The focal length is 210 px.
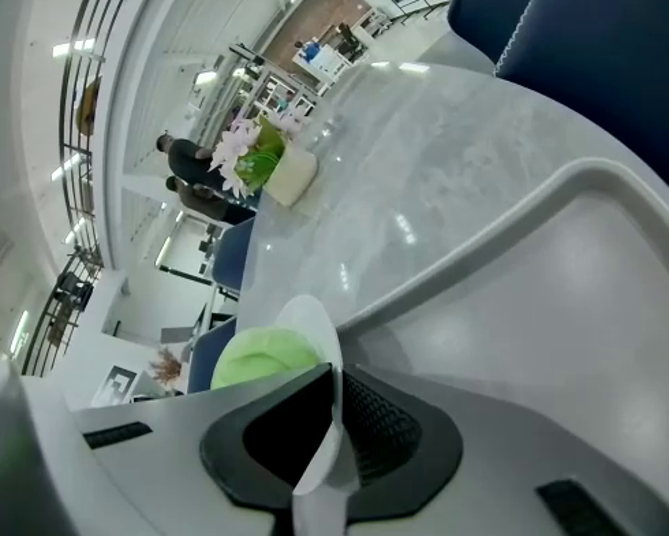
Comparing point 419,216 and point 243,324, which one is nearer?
point 419,216

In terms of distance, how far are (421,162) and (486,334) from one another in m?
0.166

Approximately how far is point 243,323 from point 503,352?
1.702 feet

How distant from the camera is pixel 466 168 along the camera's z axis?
0.453ft

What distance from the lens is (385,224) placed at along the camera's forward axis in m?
0.196

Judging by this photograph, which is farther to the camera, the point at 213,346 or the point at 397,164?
the point at 213,346

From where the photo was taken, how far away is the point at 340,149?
342 millimetres

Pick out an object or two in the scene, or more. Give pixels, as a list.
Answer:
- plate (316,334)
- tray (580,309)

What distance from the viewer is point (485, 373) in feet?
0.271

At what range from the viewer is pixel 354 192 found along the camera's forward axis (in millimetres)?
259

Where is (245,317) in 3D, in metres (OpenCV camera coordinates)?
(-0.224, 0.124, 0.491)

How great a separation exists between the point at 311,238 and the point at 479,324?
0.260 meters

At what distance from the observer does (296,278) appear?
316mm

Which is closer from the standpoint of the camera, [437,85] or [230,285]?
[437,85]

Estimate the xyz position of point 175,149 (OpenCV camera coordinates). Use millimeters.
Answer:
(-1453, -1072, 1493)

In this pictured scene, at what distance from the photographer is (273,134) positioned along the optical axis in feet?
1.179

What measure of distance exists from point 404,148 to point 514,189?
0.448ft

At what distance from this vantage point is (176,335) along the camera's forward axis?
1.121 m
